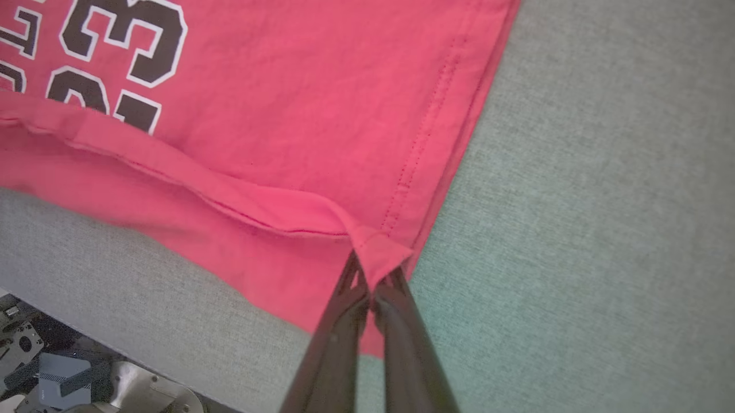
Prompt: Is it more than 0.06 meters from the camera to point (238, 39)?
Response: yes

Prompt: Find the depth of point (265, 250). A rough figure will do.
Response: ~0.14 meters

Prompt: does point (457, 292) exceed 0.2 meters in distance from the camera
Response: no

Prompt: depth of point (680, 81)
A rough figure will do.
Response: ~0.12 meters

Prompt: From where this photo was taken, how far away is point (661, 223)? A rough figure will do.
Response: ~0.13 meters

